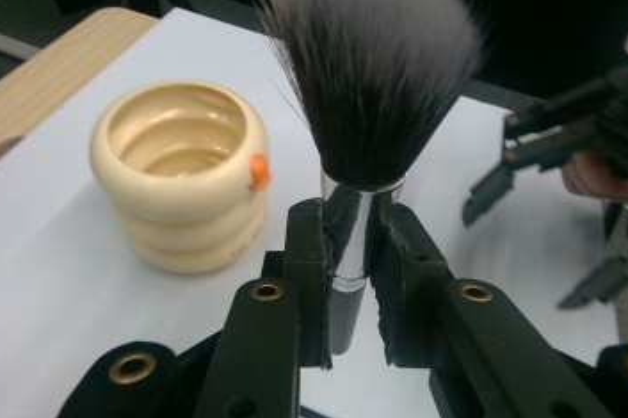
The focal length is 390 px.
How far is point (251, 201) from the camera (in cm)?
23.8
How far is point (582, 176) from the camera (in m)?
0.248
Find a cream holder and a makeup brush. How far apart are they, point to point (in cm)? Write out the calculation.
Cream holder: at (178, 139), depth ≈ 27.3 cm
Makeup brush: at (379, 50), depth ≈ 6.1 cm
Offset across the image ≈ 10.7 cm
Depth offset = 27.3 - 6.1 = 21.2 cm
Total distance = sqrt(offset across the image^2 + depth offset^2) = sqrt(10.7^2 + 21.2^2) = 23.7 cm
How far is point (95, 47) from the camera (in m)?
0.433
